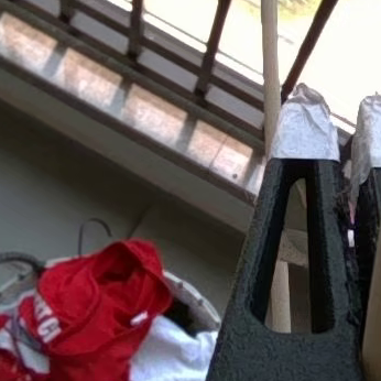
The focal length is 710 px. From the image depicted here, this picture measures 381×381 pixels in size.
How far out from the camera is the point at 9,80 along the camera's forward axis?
1284 mm

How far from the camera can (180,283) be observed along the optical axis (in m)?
1.04

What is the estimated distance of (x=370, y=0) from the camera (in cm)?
84.7

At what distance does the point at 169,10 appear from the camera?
110.5cm

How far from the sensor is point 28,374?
911mm

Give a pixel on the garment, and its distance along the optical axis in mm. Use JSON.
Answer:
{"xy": [71, 327], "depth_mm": 920}

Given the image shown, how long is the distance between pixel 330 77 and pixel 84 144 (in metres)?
0.53

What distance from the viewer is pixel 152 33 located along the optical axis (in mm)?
1177

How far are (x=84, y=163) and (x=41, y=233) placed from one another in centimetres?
16.2

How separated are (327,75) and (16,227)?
0.68 meters

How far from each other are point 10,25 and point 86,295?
0.52m

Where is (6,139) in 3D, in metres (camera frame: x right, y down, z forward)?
(-0.355, -0.104, 1.463)

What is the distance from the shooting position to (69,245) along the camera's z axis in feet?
4.60

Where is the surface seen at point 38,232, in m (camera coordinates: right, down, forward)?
(-0.277, 0.077, 1.406)

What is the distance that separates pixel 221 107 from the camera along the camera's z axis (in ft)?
3.80
